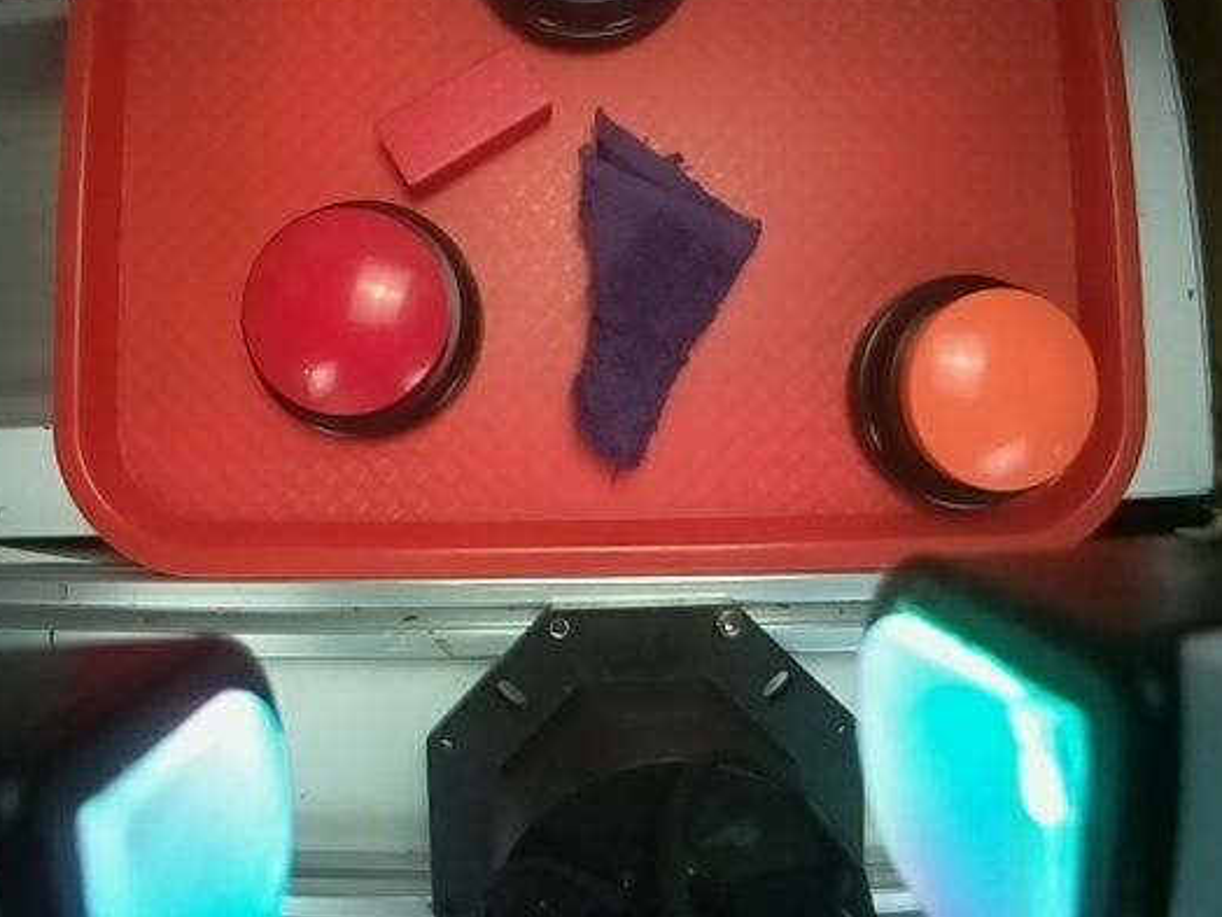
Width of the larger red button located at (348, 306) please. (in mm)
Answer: It's about 73 mm across.
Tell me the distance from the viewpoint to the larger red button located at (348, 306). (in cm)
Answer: I'd estimate 25 cm.
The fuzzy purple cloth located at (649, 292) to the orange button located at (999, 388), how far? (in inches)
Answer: Somewhere around 5 in.
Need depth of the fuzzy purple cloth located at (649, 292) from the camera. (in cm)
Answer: It's 28 cm away.
